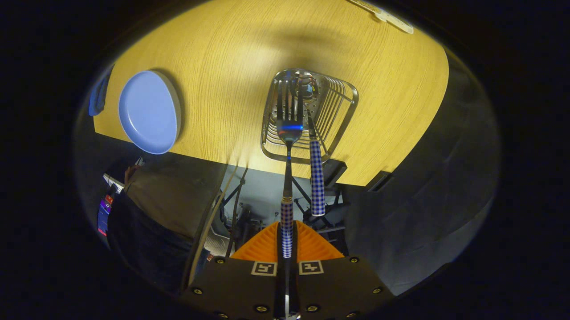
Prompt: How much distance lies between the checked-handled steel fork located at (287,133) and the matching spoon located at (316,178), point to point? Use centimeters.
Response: 5.9cm.

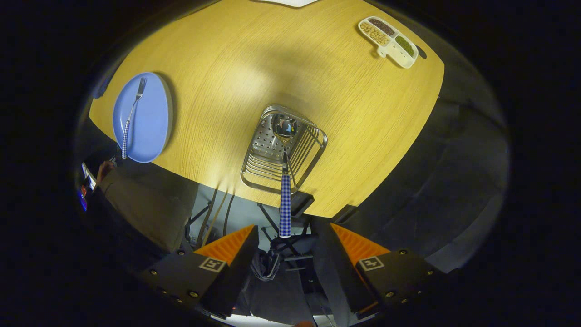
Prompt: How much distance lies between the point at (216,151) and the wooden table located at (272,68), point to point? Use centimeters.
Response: 19.4cm.

